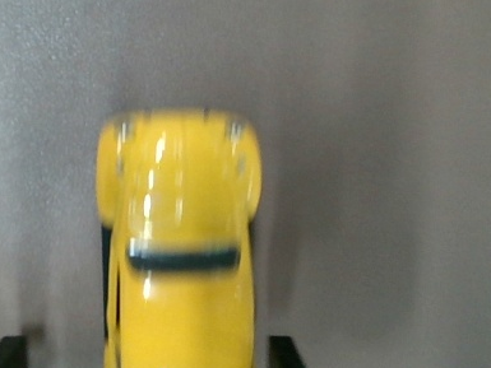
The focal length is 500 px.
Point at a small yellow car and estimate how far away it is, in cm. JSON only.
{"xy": [179, 173], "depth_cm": 12.3}
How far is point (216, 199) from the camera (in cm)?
12.4
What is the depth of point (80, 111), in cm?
15.1
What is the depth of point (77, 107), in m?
0.151
